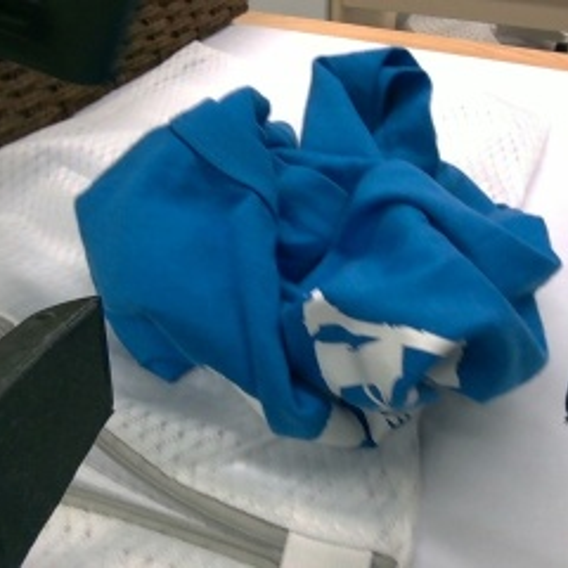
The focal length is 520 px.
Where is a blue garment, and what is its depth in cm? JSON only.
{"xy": [313, 266], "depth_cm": 16.4}
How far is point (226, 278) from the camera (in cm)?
15.2
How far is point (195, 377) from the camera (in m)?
0.186
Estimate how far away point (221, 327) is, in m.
0.149
